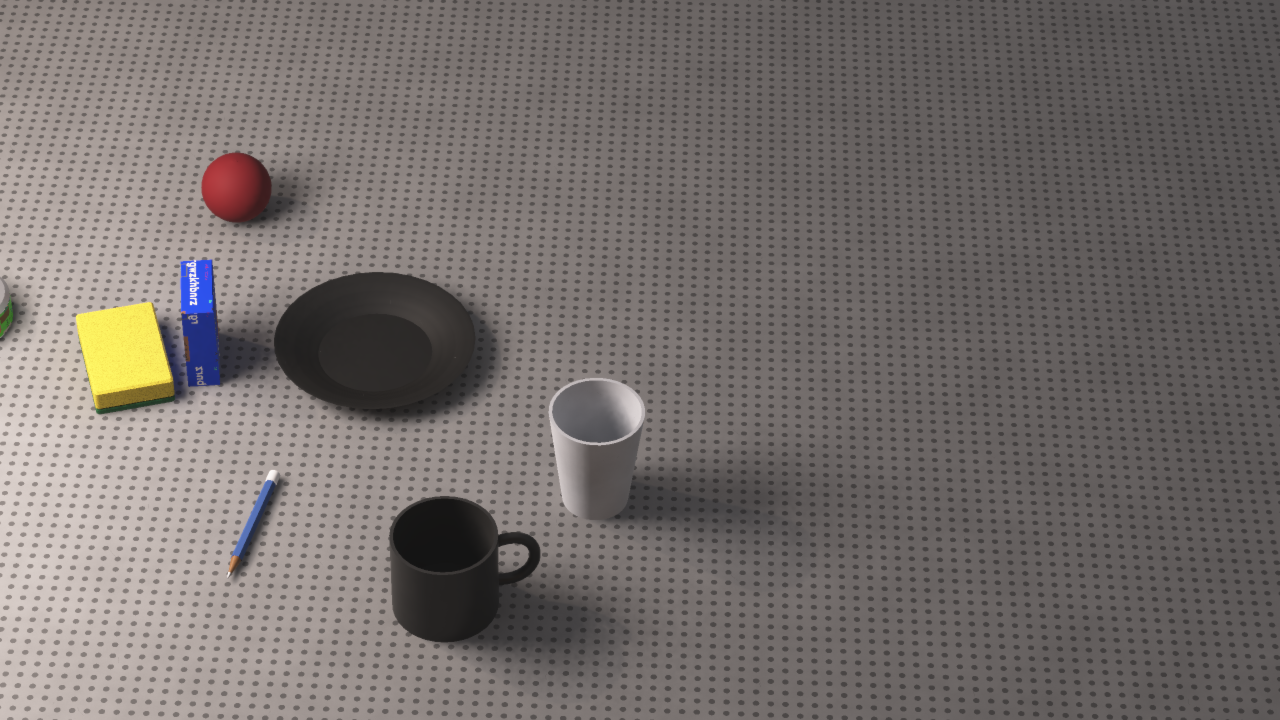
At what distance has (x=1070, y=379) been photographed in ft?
9.740

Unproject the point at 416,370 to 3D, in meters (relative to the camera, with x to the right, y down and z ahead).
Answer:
(-0.204, 0.010, 2.950)

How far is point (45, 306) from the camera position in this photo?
300.7cm

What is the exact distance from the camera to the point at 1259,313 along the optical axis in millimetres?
3040

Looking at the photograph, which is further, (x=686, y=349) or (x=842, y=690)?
(x=686, y=349)

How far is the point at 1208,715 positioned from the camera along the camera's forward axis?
2678 millimetres

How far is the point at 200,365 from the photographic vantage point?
291.6cm

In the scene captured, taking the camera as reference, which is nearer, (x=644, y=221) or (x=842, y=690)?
(x=842, y=690)

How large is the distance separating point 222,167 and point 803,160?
57.1 cm

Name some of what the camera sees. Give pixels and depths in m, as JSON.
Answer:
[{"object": "ball", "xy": [236, 187], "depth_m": 3.053}, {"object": "cup", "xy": [596, 444], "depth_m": 2.744}]

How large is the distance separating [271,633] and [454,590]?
6.59 inches

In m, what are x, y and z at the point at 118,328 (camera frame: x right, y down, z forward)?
(-0.475, -0.029, 2.947)

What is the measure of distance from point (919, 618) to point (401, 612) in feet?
1.441

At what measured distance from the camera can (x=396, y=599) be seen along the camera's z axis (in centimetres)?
271.5

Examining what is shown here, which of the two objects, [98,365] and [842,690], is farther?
[98,365]

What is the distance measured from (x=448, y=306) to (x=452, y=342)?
0.144 ft

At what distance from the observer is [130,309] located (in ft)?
9.732

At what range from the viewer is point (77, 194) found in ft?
10.249
